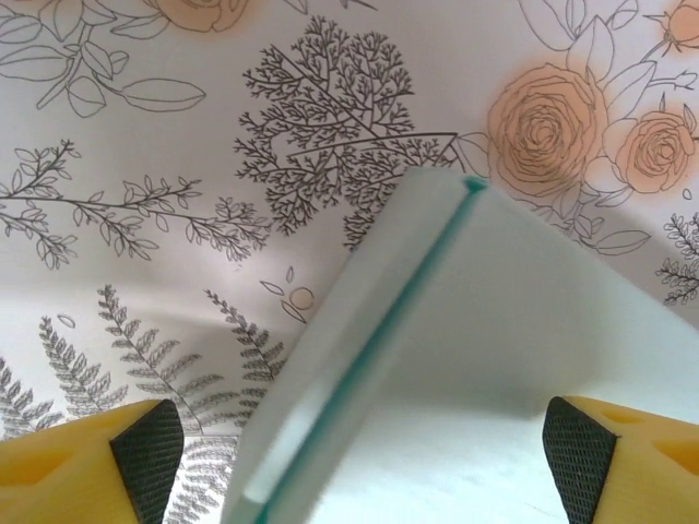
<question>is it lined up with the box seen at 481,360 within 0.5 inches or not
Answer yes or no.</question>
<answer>no</answer>
